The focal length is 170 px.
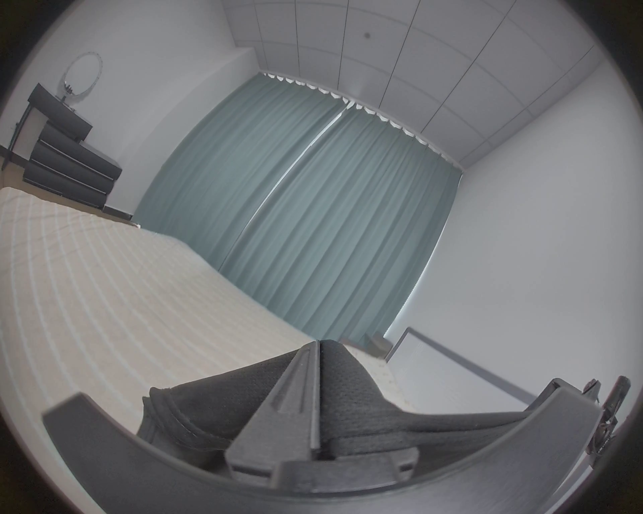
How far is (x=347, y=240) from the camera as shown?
1602 millimetres

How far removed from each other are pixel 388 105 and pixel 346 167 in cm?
102.6

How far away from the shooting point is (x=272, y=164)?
1644 mm

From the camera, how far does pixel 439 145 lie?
164.7cm

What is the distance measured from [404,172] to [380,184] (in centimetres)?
34.0

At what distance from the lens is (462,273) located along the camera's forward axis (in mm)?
1039

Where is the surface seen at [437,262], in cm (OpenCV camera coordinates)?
(108.2, 5.4, 143.7)

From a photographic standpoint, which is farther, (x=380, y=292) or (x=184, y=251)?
(x=380, y=292)

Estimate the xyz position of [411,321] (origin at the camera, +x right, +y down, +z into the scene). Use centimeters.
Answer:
(75.2, 53.5, 130.5)

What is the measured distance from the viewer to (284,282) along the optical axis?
155.5 cm

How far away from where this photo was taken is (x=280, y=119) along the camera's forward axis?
1.700 meters

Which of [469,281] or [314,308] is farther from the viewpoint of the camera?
[314,308]

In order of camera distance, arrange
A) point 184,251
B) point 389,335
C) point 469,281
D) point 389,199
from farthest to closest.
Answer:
1. point 389,199
2. point 389,335
3. point 184,251
4. point 469,281

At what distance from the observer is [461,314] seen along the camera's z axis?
84.7 centimetres

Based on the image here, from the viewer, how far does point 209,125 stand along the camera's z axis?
167.2 cm

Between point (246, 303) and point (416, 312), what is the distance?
1324mm

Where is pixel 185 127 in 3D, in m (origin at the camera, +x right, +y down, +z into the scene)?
(-1.739, -1.671, 1.547)

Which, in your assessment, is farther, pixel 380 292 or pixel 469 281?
pixel 380 292

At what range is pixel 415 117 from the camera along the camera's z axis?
1.520 meters

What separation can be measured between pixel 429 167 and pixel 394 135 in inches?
22.18

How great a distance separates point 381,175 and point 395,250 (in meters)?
0.797

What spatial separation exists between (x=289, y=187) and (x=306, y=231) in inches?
18.89

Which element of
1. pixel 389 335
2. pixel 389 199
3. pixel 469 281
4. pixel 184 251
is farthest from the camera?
pixel 389 199
